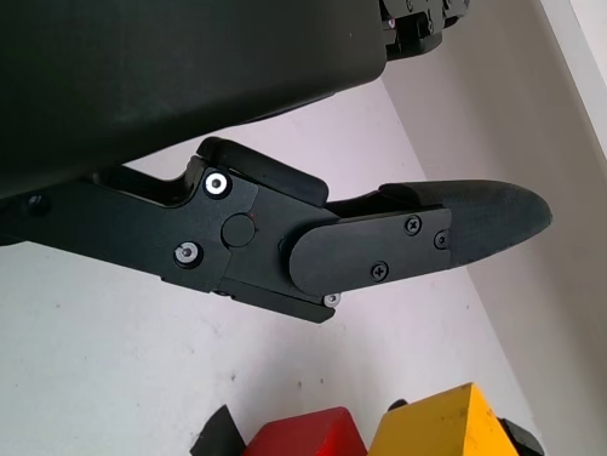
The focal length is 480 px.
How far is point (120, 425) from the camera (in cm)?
15.7
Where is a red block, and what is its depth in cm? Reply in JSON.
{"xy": [316, 444], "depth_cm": 18.0}
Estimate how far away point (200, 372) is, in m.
0.191
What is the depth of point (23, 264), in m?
0.146
